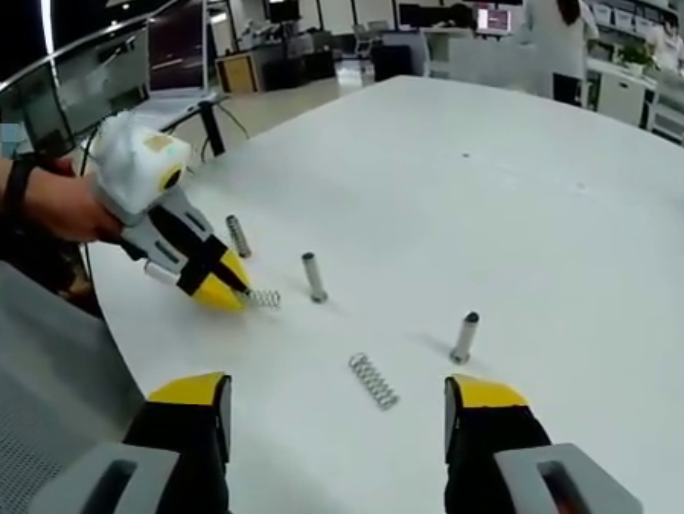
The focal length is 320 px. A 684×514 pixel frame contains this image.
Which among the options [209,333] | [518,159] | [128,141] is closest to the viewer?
[128,141]

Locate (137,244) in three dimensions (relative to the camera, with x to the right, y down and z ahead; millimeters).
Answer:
(-170, -8, 231)

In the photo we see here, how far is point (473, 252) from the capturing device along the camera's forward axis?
1.148 ft

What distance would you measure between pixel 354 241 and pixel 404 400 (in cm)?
20.6

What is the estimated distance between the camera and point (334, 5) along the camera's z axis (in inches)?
180.11

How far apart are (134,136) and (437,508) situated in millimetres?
352

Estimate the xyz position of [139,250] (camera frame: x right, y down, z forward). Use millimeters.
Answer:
(-171, -3, 234)

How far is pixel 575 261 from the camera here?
312 millimetres

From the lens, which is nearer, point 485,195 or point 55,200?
point 55,200

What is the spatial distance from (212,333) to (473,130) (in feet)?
2.059

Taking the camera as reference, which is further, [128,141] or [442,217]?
[442,217]

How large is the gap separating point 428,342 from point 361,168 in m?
0.347

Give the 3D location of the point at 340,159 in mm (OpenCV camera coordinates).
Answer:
(-2, -178, 572)

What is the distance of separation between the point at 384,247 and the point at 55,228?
360 millimetres

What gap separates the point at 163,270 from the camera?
24.4 centimetres

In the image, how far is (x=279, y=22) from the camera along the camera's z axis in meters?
4.260

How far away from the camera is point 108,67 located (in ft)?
12.707

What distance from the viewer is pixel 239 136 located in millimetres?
3139

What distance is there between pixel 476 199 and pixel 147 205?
40.5cm

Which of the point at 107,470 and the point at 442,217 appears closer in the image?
the point at 107,470

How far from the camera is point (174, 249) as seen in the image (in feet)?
0.845

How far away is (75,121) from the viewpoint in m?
3.778

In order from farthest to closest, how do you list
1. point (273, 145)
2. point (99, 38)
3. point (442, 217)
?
point (99, 38) → point (273, 145) → point (442, 217)
